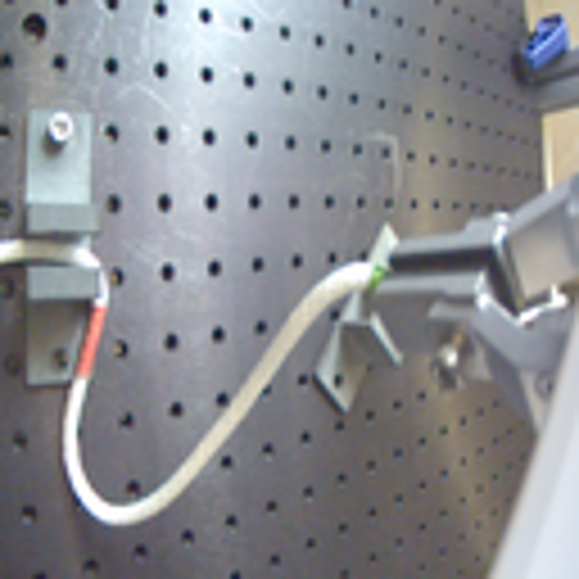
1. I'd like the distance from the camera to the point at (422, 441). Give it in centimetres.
32.6 centimetres
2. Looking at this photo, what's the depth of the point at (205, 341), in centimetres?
23.1 centimetres
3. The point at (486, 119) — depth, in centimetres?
37.4 centimetres
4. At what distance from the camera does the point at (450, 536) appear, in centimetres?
34.6 centimetres
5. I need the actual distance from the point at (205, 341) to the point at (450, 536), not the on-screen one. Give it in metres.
0.239 metres
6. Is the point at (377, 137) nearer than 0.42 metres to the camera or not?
Yes
